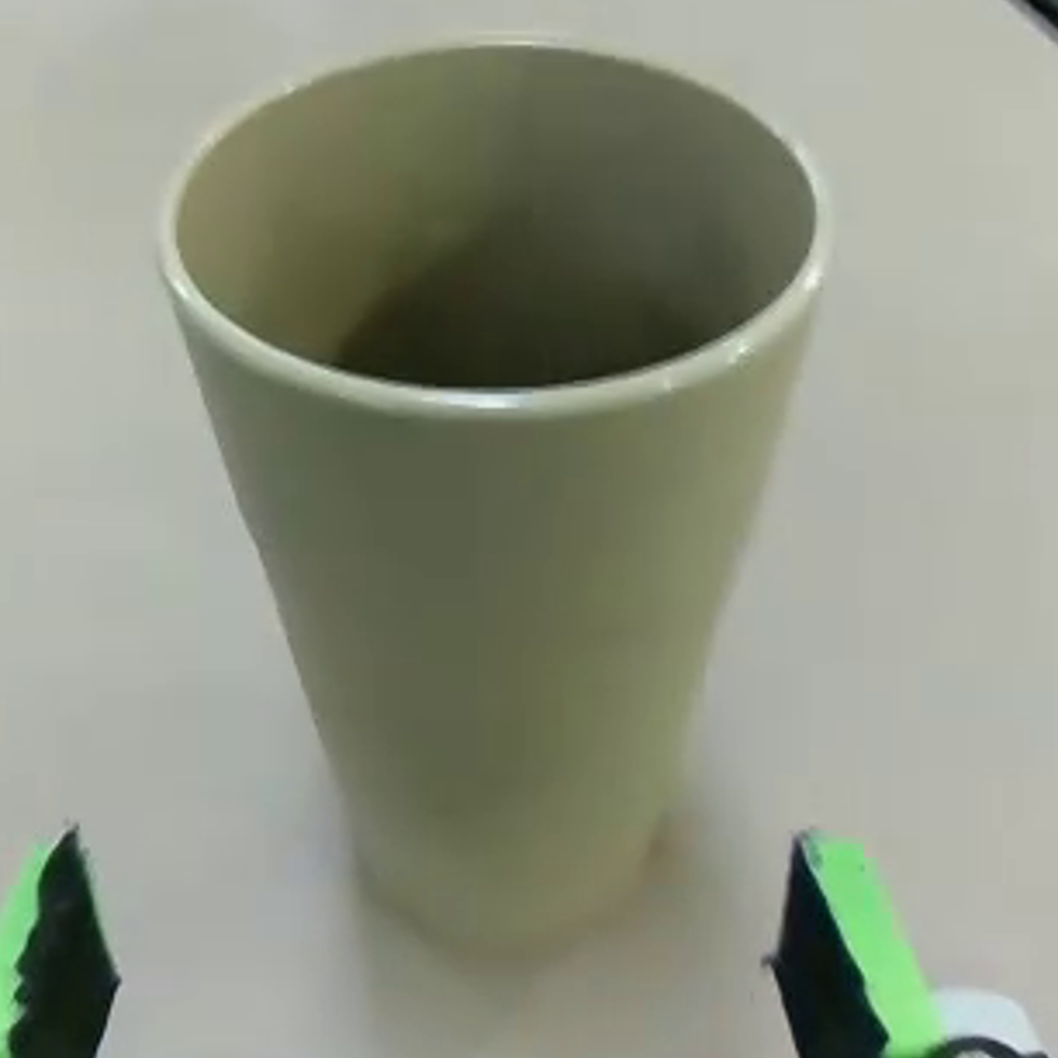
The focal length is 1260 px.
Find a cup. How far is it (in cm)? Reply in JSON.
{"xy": [499, 482], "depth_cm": 13.9}
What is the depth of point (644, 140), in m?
0.188
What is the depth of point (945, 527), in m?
0.321
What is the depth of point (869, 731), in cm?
27.9
